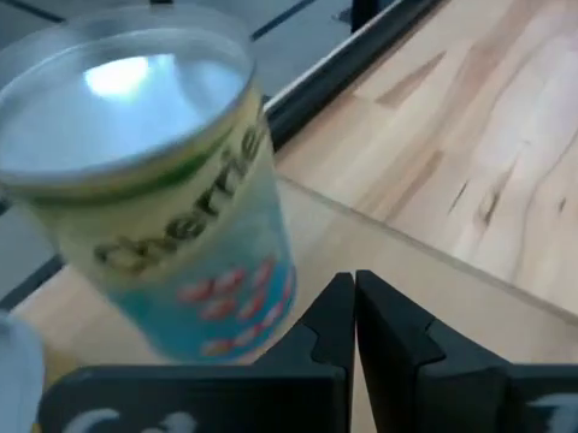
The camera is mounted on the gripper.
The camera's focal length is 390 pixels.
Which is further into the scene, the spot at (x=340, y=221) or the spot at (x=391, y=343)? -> The spot at (x=340, y=221).
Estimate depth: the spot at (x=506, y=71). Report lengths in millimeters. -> 320 mm.
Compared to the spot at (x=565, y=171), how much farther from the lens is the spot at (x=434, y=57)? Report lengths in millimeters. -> 101 mm.
